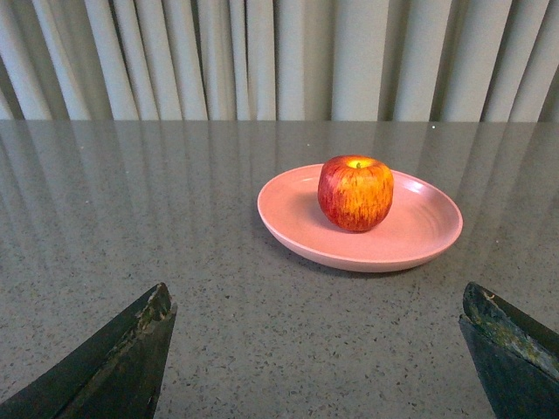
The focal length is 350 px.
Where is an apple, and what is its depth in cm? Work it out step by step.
Location: (355, 183)
Edges: (317, 190), (392, 196)
Apparent size = √((392 - 317)² + (196 - 190)²) = 75 px
True size ≈ 6.8 cm
Distance from the camera = focal length × true size / apparent size = 350 × 6.8 / 75 = 31.7 cm
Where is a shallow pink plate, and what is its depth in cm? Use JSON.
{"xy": [422, 226], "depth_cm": 33.9}
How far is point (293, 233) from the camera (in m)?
0.33
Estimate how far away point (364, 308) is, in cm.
25.6
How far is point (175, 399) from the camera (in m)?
0.19
